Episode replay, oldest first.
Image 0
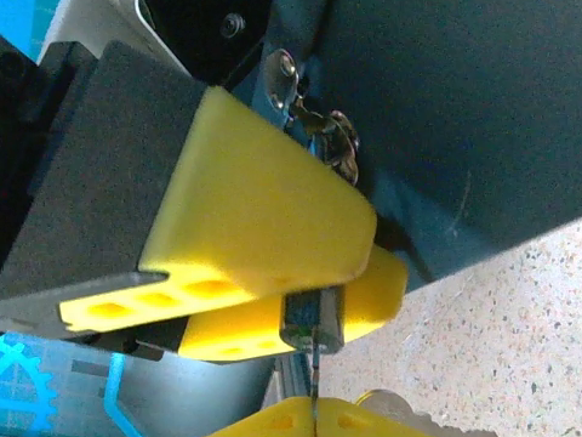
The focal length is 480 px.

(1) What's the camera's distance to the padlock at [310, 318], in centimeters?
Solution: 9.8 centimeters
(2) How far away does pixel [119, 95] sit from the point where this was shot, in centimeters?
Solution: 9.1 centimeters
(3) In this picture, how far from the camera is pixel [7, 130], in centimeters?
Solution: 11.2 centimeters
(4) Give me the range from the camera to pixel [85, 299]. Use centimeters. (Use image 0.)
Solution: 8.4 centimeters
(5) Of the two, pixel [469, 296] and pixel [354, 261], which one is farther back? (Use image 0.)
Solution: pixel [469, 296]
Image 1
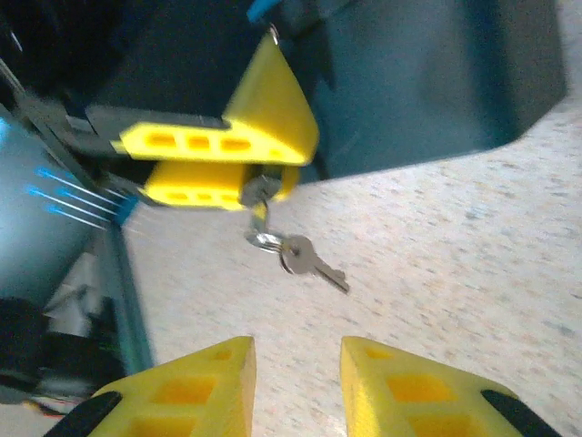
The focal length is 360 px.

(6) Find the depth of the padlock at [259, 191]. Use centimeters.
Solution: 15.0 centimeters
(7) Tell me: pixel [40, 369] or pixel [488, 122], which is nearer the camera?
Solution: pixel [488, 122]
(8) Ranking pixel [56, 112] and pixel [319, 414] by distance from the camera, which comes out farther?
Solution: pixel [319, 414]
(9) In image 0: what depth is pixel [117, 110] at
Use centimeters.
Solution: 9.0 centimeters
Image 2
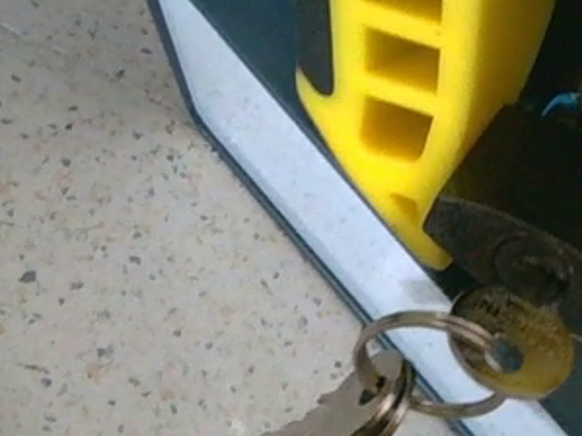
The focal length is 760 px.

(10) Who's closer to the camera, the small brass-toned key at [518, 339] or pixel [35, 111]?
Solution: the small brass-toned key at [518, 339]
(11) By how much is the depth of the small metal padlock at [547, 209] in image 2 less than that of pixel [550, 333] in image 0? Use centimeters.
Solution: 10.1 centimeters
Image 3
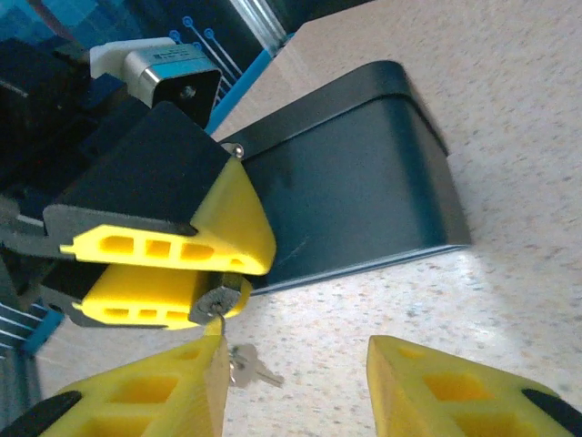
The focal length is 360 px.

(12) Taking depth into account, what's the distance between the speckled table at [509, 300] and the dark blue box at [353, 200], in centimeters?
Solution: 12.6 centimeters
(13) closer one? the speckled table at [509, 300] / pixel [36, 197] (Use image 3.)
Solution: pixel [36, 197]
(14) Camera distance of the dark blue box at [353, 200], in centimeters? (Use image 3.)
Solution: 13.5 centimeters
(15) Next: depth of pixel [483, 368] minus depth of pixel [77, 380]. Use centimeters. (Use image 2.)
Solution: -9.6 centimeters
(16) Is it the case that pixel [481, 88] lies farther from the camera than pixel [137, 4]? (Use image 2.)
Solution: no
